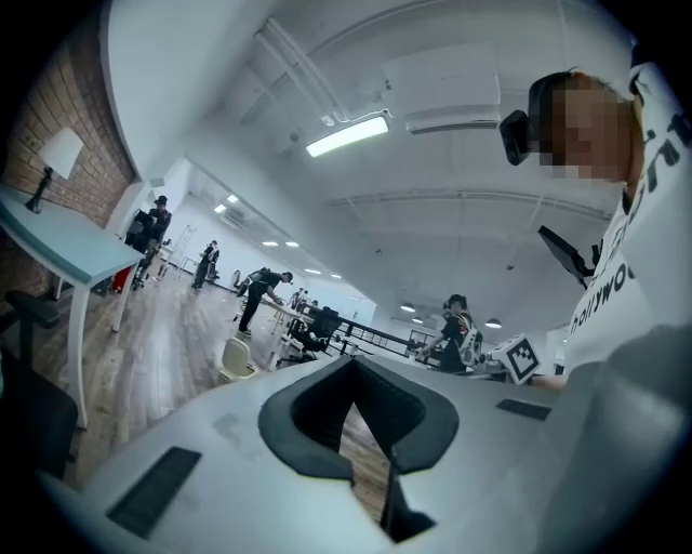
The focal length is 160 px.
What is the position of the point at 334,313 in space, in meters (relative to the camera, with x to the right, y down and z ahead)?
(-0.279, 0.705, 3.003)

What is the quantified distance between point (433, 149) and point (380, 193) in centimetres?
130.6

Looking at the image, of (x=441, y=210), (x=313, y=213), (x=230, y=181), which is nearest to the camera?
(x=230, y=181)

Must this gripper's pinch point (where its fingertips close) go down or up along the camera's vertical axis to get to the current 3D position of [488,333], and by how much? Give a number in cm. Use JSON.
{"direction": "down", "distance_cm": 231.0}

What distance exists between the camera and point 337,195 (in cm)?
348.3

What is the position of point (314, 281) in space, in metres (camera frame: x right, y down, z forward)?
(-1.234, 0.218, 5.608)

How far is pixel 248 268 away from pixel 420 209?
6.33m

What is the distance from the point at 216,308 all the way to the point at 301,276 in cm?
290.9

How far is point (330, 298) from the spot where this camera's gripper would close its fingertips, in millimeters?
5461

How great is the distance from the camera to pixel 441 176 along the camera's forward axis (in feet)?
7.06

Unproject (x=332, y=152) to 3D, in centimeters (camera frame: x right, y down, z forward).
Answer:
(-30.0, -217.2, 246.5)

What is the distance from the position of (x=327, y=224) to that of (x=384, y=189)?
1.68 meters

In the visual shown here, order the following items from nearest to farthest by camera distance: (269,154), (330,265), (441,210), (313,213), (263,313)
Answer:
(269,154) < (441,210) < (313,213) < (330,265) < (263,313)

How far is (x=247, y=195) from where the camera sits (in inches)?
93.18

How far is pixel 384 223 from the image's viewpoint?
4.00 m

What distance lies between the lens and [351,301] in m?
5.42

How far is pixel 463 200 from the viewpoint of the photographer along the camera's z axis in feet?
8.10

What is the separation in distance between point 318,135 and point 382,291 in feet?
15.28

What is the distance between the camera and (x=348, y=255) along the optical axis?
4875mm

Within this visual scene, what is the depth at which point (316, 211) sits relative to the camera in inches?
142.45

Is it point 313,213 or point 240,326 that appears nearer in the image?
point 240,326

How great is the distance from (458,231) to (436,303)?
3298 millimetres

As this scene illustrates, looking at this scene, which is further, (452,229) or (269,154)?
(452,229)

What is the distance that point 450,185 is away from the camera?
221.0 centimetres

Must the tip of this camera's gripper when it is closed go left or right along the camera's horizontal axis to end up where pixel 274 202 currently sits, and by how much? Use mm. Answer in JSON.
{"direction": "left", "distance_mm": 1437}

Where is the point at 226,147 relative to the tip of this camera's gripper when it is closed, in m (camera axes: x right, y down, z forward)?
(-1.971, -2.099, 1.727)
